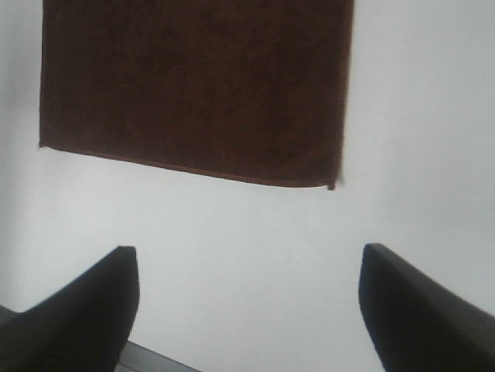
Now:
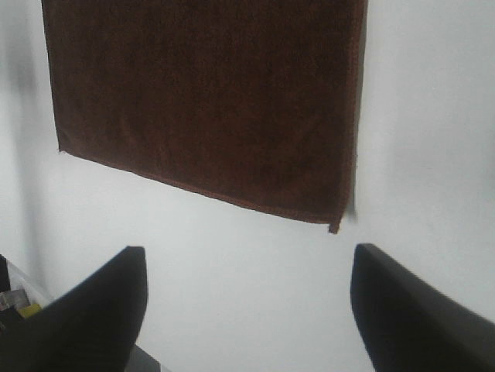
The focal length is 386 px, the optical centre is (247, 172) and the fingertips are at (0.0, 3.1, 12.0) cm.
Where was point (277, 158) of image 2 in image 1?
[282, 142]
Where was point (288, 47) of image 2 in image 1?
[292, 62]
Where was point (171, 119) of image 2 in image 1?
[182, 115]
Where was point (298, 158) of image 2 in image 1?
[300, 141]
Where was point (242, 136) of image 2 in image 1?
[251, 127]
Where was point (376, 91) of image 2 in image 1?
[359, 93]
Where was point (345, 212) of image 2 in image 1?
[337, 177]
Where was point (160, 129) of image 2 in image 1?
[169, 124]
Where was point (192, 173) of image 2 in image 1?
[200, 159]
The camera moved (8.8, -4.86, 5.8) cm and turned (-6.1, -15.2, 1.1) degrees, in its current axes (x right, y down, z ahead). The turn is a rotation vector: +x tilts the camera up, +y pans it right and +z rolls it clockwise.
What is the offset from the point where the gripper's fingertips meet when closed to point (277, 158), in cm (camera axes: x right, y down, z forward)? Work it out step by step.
Same point in image 1: (282, 142)
Lens distortion: small
Corrected for the turn = (282, 142) rotated by (6.1, 15.2, -1.1) degrees = (391, 95)
Parallax in x = 391 - 277 = 114 px
Pixels from centre = 391 - 247 = 144 px
Depth = (focal length * move right - pixels from centre * move ahead) / parallax = (386 * 8.8 - 144 * 5.8) / 114 = (3396.8 - 835.2) / 114 = 2561.6 / 114 = 22.5 cm
Right of the camera = (x - centre x) * depth / focal length = (277 - 247) * 22.5 / 386 = 1.7 cm
Down from the camera = (y - centre y) * depth / focal length = (158 - 172) * 22.5 / 386 = -0.8 cm
Offset = (right, down, depth) - fingertips = (1.7, -0.8, 22.5) - (0.0, 3.1, 12.0) = (1.7, -3.9, 10.5) cm
Between the fingers? no
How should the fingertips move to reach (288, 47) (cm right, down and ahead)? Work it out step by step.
Same point in image 1: (292, 62)
Lens distortion: small
Corrected for the turn = (292, 62) rotated by (6.1, 15.2, -1.1) degrees = (403, 4)
Parallax in x = 403 - 288 = 115 px
Pixels from centre = 403 - 247 = 156 px
Depth = (focal length * move right - pixels from centre * move ahead) / parallax = (386 * 8.8 - 156 * 5.8) / 115 = (3396.8 - 904.8) / 115 = 2492 / 115 = 21.7 cm
Right of the camera = (x - centre x) * depth / focal length = (288 - 247) * 21.7 / 386 = 2.3 cm
Down from the camera = (y - centre y) * depth / focal length = (47 - 172) * 21.7 / 386 = -7.0 cm
Offset = (right, down, depth) - fingertips = (2.3, -7.0, 21.7) - (0.0, 3.1, 12.0) = (2.3, -10.1, 9.7) cm
Between the fingers? no
